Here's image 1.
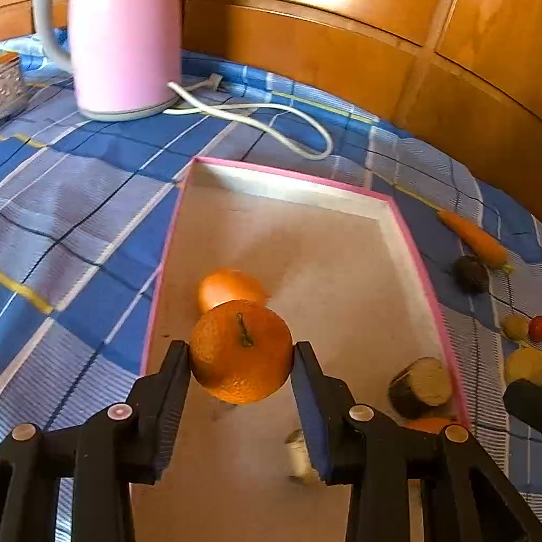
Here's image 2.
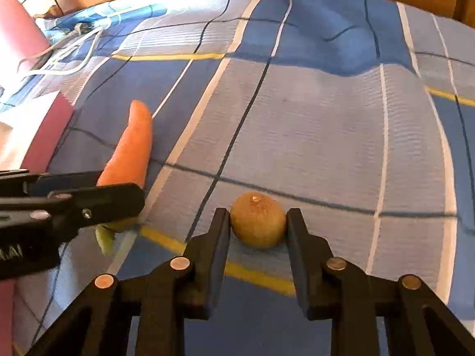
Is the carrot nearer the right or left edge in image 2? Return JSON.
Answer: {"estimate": "left"}
